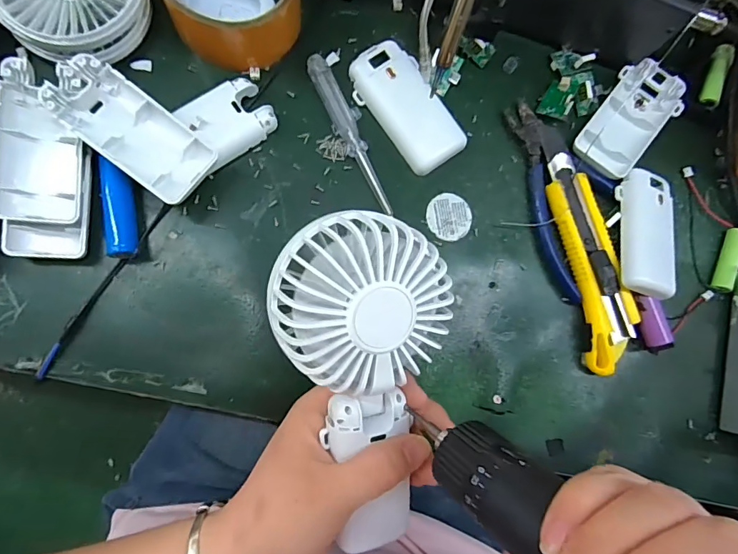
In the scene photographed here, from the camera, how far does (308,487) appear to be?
214 millimetres

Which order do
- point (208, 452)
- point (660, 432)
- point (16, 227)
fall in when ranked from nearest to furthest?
1. point (16, 227)
2. point (660, 432)
3. point (208, 452)

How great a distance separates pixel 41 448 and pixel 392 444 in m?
0.986

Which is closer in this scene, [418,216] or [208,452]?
[418,216]

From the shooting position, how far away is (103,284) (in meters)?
0.302

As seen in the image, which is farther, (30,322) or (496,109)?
(496,109)

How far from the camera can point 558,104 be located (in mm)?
341

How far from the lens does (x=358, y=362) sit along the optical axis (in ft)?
0.687

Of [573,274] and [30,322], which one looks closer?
[30,322]

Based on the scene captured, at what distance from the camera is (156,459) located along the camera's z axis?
39.7 centimetres

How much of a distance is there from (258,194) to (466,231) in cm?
14.8

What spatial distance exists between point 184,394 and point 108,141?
0.160 m

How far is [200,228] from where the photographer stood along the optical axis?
1.028 ft

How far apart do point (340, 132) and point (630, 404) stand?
0.950ft

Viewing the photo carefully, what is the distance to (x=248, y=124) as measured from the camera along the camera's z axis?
313 millimetres

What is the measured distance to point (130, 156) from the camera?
28.6cm

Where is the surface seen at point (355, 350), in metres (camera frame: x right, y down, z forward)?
(-0.006, 0.033, 0.207)

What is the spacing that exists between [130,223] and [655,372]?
0.382 meters

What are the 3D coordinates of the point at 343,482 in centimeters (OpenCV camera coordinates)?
(-1.2, 9.8, 21.6)

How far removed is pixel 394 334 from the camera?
0.212m

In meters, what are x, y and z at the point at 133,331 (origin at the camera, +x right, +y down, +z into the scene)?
(-0.150, 0.035, 0.299)

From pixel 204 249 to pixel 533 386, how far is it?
24.7cm

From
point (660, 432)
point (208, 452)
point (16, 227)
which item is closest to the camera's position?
point (16, 227)
